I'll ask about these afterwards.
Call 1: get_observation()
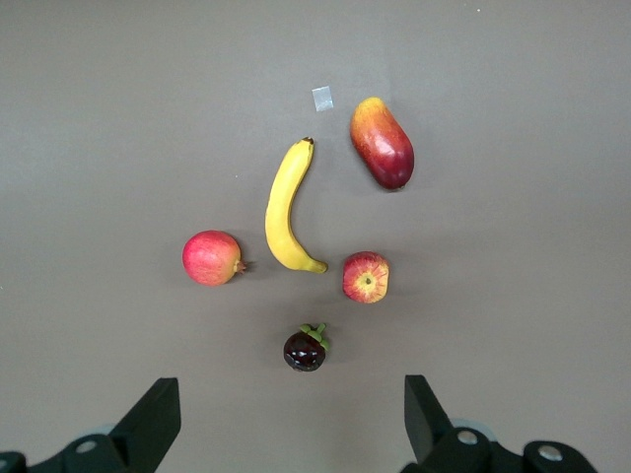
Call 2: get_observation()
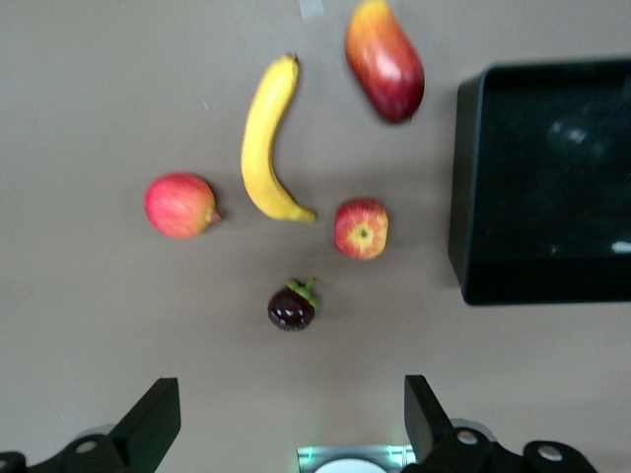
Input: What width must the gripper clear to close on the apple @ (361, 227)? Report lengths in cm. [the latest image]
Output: The span of the apple @ (361, 227) from edge to edge is 5.9 cm.
